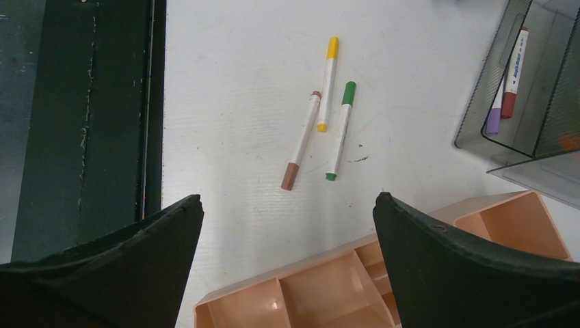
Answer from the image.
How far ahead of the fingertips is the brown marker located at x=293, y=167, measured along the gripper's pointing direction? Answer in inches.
5.1 in.

